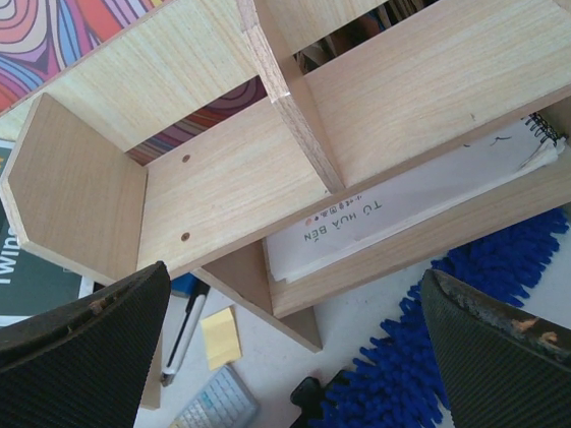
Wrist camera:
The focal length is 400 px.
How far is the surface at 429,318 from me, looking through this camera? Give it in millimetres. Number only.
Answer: 141
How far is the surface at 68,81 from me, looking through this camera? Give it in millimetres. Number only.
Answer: 330
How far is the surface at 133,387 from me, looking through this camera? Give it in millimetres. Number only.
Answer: 119
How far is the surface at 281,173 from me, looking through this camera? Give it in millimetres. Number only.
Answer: 315
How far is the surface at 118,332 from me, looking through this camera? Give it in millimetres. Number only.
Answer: 109
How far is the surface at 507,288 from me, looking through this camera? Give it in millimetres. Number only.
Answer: 398
